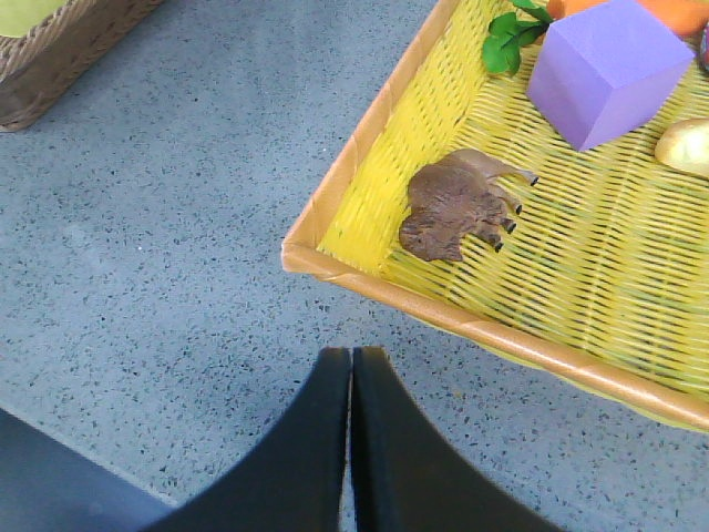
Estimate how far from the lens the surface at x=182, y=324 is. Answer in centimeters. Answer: Approx. 29.5 cm.
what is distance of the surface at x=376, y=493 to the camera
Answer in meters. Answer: Approx. 0.065 m.
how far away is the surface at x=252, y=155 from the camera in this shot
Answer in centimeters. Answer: Approx. 35.8 cm.
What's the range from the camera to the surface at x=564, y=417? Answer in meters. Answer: Approx. 0.265 m.
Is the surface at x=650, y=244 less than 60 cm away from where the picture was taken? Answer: Yes.
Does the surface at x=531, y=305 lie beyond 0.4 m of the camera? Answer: No.
